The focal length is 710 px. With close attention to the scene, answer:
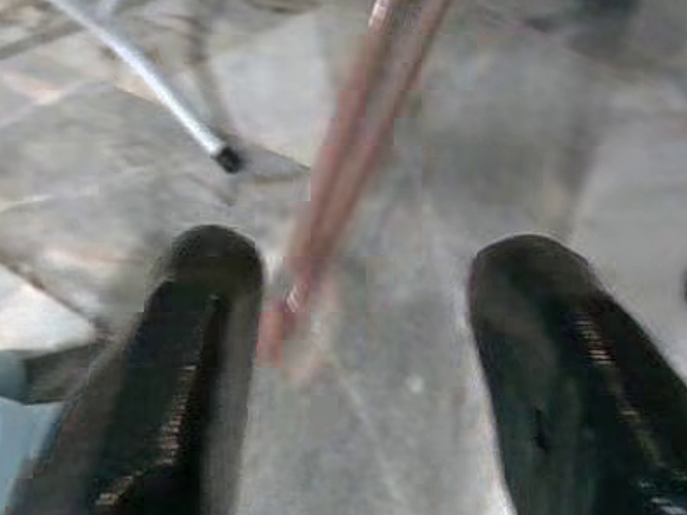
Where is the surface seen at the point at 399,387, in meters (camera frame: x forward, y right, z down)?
(0.771, 0.060, 0.140)

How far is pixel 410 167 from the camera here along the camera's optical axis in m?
0.844

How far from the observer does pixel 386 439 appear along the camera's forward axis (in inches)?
29.90

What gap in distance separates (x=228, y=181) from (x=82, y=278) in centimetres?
23.3

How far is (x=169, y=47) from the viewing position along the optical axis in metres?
0.980

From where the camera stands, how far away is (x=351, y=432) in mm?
769

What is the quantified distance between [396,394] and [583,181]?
0.319 metres

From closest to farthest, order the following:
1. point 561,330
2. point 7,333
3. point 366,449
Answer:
point 561,330 < point 366,449 < point 7,333

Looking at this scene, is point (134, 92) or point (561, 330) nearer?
point (561, 330)

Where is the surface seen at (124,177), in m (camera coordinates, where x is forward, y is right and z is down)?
(0.942, -0.297, -0.108)

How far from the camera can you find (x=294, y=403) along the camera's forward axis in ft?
2.601

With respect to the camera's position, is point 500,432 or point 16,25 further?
point 16,25

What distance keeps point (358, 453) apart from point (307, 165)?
0.347m

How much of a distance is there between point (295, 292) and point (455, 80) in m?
0.326

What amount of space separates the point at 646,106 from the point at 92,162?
71.3 centimetres

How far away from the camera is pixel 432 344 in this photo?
77.6 centimetres

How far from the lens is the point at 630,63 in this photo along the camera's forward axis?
0.840 meters

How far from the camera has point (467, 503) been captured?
72.4 cm

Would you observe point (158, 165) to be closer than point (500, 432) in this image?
No

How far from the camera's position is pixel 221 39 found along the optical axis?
0.961 m

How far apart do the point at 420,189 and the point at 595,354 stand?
76.9 centimetres

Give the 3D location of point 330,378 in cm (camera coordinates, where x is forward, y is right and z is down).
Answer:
(79.1, -1.5, 13.5)

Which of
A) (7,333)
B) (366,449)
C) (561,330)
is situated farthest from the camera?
(7,333)
